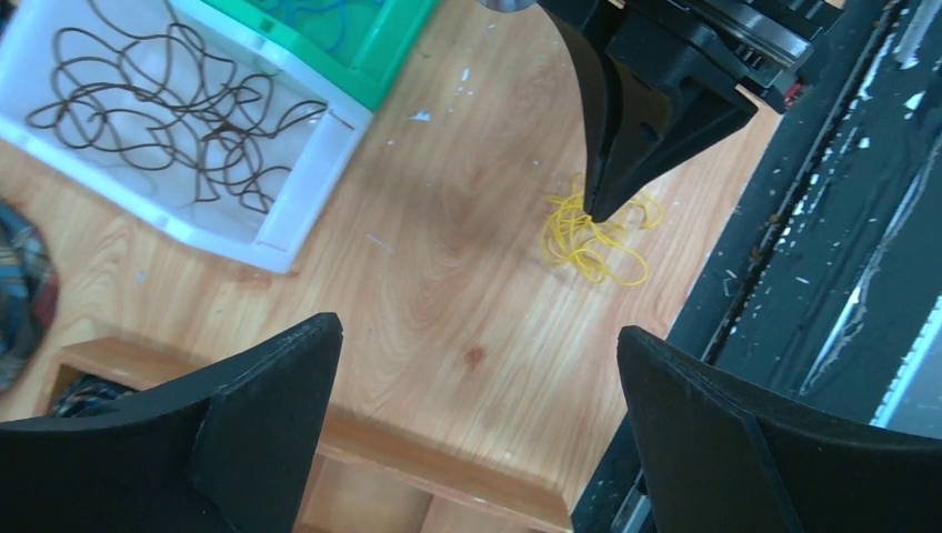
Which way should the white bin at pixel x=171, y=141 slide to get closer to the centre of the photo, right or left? right
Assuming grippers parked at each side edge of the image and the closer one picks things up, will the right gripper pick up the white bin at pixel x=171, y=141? no
